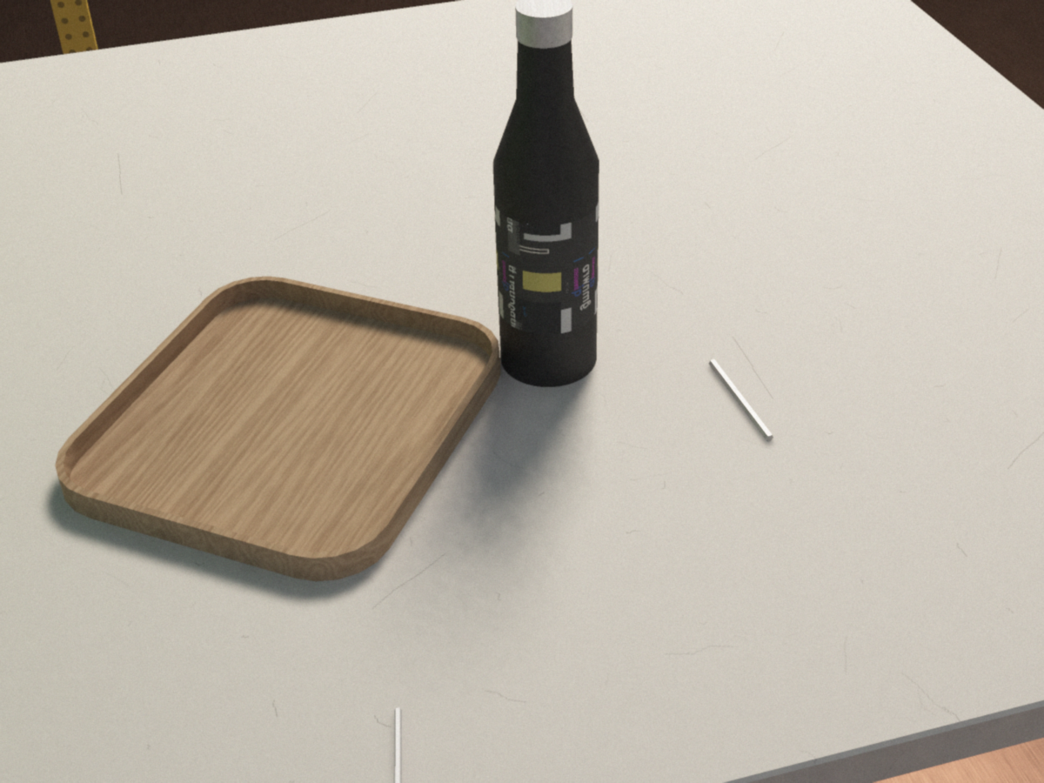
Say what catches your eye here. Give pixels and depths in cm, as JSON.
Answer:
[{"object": "bottle", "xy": [546, 210], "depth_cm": 77.8}, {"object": "tray", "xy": [284, 426], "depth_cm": 82.8}]

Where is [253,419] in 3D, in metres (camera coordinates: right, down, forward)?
(-0.159, 0.017, 0.834)

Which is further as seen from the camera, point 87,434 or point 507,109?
point 507,109

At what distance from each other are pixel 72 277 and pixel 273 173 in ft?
0.590

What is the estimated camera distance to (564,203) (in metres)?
0.776

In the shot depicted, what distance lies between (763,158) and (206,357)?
17.65 inches

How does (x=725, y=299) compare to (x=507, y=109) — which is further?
(x=507, y=109)

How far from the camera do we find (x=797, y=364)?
868mm

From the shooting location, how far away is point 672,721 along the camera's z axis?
66.0 cm

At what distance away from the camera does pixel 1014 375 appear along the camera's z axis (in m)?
0.855

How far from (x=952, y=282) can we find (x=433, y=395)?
0.356 metres

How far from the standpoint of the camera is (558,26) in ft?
2.388

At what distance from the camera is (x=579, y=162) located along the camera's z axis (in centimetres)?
77.1

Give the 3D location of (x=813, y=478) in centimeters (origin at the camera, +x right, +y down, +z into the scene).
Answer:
(16.2, 4.8, 78.8)

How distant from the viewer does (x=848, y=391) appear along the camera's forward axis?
84.7cm

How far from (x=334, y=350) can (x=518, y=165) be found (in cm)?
19.0

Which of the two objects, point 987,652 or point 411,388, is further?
point 411,388

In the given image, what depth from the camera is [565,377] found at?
0.853 metres
